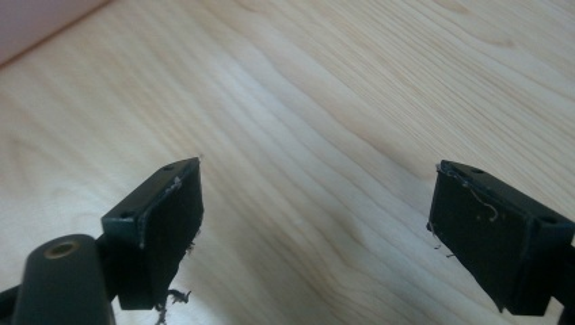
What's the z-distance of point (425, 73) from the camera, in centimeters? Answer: 16.0 centimeters
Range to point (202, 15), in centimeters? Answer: 15.8 centimeters
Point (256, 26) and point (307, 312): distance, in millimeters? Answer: 142 millimeters
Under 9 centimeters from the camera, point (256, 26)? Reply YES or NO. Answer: NO
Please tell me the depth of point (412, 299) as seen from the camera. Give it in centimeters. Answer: 12.3 centimeters
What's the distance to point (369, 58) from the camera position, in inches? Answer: 6.3 inches
